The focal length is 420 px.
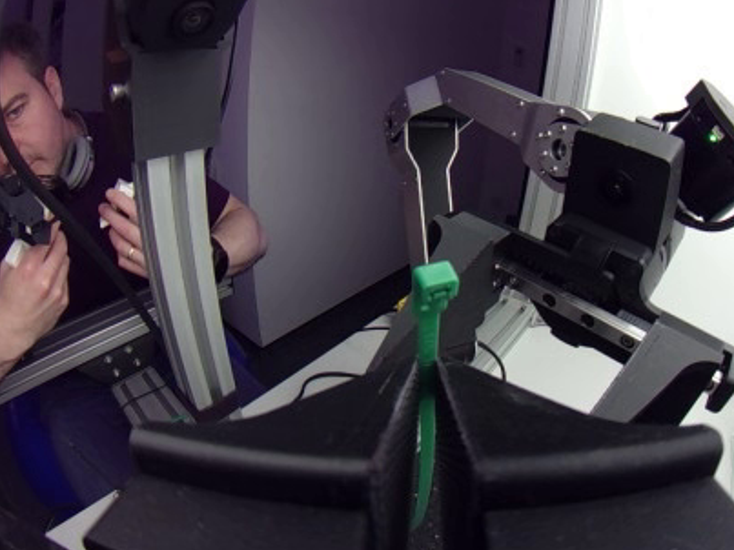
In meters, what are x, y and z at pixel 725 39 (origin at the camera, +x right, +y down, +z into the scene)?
(0.571, -0.390, 0.399)

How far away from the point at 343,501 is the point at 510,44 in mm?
2975

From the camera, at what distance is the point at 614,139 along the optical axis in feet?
0.43

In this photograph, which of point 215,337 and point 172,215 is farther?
point 215,337

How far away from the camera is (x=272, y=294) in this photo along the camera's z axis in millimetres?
1723

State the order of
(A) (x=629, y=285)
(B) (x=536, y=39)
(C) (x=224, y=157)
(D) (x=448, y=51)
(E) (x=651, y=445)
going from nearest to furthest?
(E) (x=651, y=445) < (A) (x=629, y=285) < (C) (x=224, y=157) < (D) (x=448, y=51) < (B) (x=536, y=39)

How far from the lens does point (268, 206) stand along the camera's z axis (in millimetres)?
1540

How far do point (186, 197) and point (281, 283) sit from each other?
5.220 ft

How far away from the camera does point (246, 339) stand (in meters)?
1.83

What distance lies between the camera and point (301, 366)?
1.70m

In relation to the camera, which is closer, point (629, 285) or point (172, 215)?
point (629, 285)

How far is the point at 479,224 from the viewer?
0.611 ft

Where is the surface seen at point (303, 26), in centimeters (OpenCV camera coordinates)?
(-26.0, -88.3, 128.9)

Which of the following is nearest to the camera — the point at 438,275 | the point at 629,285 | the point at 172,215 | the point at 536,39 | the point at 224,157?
the point at 438,275

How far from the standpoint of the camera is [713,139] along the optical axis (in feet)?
0.44

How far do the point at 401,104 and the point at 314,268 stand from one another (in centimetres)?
146.9

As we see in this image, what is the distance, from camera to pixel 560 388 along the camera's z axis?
0.60 meters

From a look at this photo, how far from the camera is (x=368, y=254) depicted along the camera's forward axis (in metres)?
2.10

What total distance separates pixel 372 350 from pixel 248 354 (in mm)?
1199

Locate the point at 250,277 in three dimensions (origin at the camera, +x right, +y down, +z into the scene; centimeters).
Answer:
(-47.2, 1.4, 162.9)

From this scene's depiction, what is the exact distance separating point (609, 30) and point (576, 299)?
664 mm

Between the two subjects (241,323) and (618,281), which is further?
(241,323)
